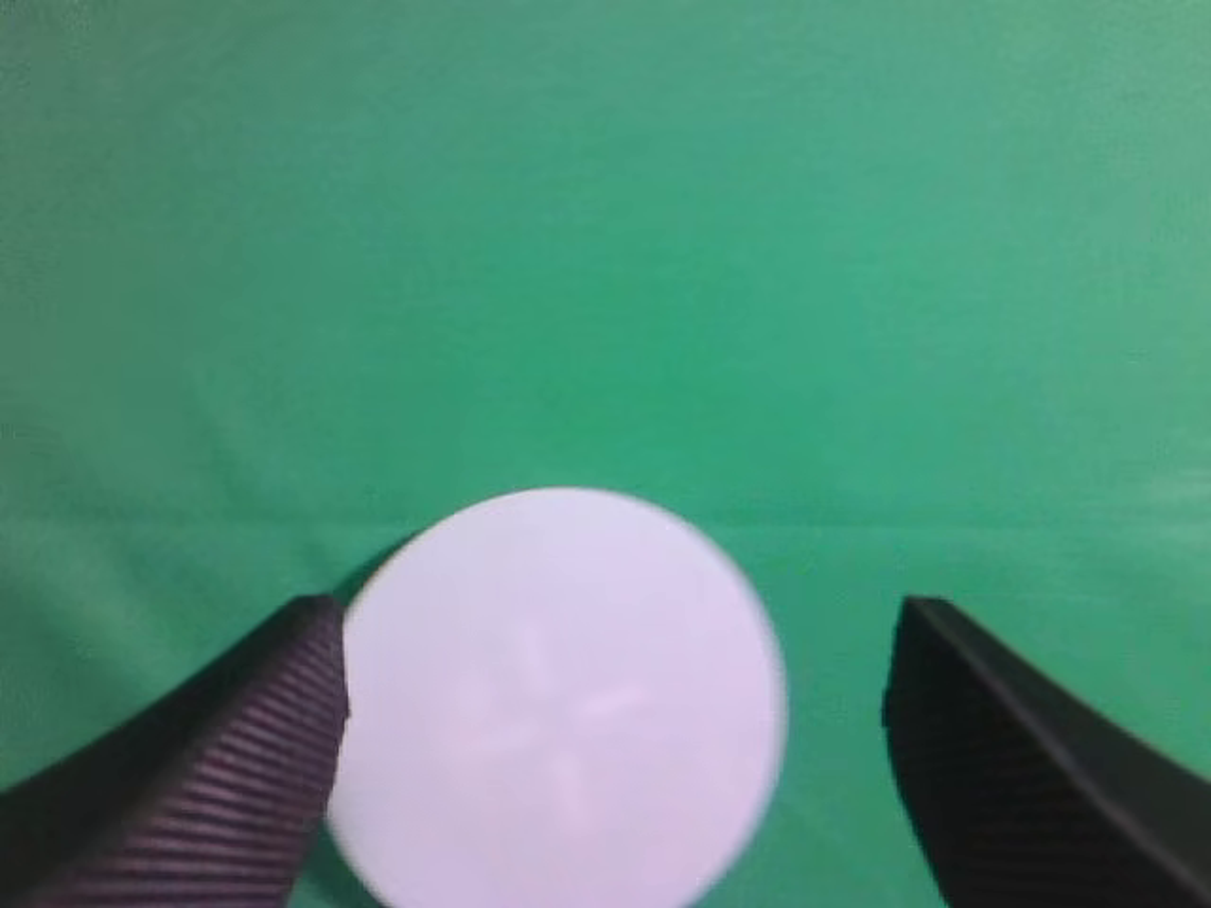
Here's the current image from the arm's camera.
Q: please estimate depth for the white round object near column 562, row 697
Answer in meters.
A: approximately 0.243 meters
